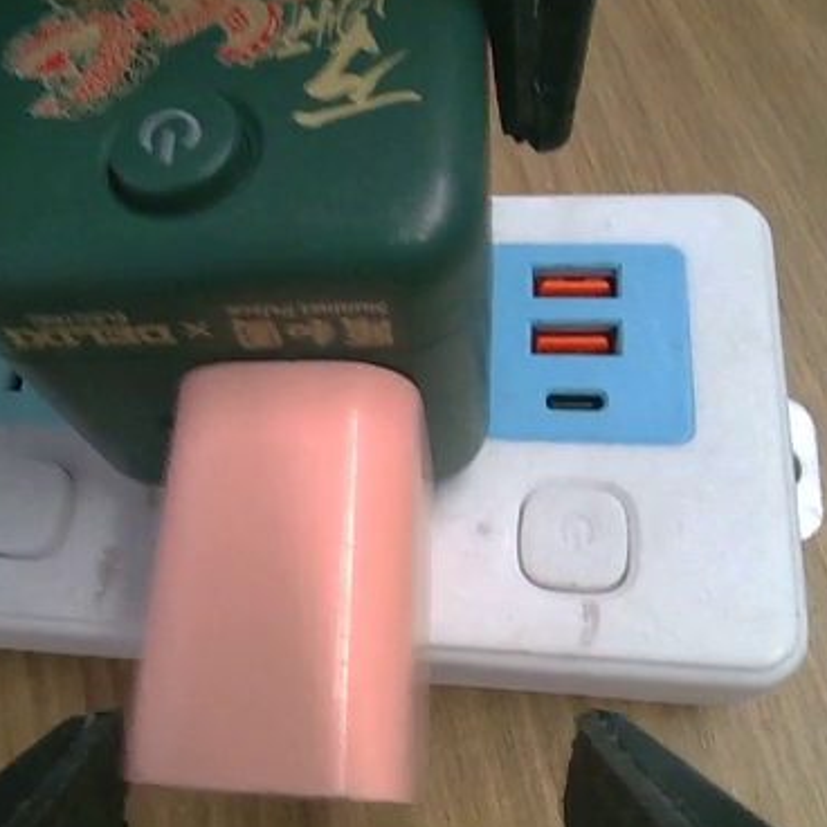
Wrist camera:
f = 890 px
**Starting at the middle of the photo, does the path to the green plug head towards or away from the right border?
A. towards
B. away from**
B

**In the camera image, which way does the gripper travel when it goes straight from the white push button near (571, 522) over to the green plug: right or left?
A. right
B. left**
B

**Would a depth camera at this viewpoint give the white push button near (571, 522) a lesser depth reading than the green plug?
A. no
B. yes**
A

